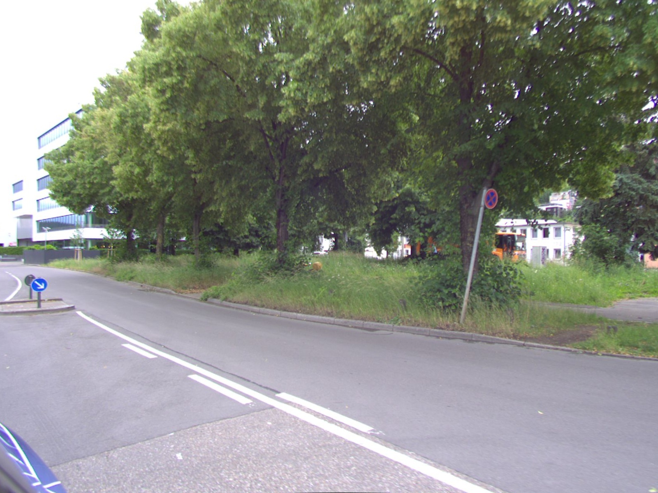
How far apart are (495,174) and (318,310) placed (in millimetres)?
5684

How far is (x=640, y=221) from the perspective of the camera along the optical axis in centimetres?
2067

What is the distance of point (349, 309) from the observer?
10509mm

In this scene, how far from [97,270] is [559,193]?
35.2 metres

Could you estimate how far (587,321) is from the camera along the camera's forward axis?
31.2 ft

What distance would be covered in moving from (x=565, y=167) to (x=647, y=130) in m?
1.97

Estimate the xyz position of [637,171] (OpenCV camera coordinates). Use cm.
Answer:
(1681, -399, 2172)

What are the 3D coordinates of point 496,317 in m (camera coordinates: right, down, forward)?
(3.54, 1.46, 8.53)

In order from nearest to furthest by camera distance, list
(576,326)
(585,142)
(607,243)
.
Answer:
(576,326) < (585,142) < (607,243)

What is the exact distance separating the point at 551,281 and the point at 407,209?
938cm

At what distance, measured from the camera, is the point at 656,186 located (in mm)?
19998

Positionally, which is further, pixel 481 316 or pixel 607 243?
pixel 607 243

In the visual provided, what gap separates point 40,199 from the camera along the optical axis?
7367 cm

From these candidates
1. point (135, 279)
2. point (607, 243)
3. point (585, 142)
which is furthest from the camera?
point (135, 279)

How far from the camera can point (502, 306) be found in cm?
848

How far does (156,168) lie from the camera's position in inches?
755

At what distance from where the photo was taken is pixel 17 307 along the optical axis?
14516 millimetres

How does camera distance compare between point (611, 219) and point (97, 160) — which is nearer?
point (611, 219)

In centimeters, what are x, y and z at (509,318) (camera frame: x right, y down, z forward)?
(369, 143, 824)

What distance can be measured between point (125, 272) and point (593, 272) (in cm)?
2883

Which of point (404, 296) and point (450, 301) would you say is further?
point (404, 296)

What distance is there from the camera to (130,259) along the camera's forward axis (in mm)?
33965

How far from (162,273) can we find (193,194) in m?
5.54
